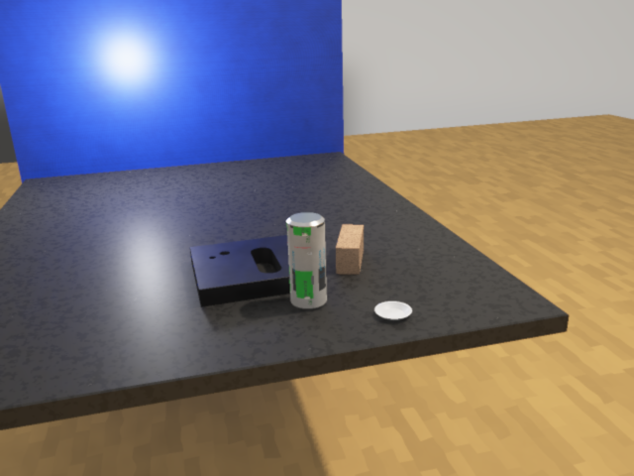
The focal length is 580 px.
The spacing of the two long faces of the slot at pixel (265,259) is 1.5 inches.
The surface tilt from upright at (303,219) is 88°.
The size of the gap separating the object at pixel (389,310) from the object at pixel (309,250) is 3.0 inches.
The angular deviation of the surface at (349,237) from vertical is 90°.
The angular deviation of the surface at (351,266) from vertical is 0°.
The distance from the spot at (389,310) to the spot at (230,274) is 9.9 inches.
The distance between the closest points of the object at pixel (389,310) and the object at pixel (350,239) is 4.7 inches.
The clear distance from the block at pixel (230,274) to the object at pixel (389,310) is 4.6 inches.
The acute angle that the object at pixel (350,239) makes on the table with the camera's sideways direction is 82°.
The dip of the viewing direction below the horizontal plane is 21°.
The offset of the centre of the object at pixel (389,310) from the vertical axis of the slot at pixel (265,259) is 9.4 inches.
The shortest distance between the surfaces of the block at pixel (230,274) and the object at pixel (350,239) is 2.0 inches.
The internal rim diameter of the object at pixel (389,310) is 1.8 inches.
